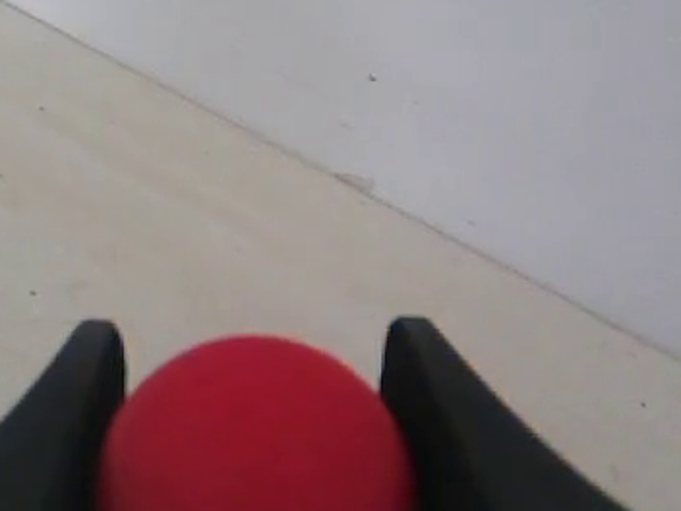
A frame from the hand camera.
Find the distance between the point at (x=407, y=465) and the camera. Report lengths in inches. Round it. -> The depth is 4 in.
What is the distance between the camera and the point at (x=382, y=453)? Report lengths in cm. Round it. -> Close to 10 cm.
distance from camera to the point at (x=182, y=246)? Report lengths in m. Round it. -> Roughly 0.41 m.
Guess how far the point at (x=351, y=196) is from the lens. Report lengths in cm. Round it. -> 46 cm, roughly.
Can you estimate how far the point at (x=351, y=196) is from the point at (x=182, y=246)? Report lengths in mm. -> About 92 mm, straight-line.
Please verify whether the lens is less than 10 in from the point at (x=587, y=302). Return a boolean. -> false
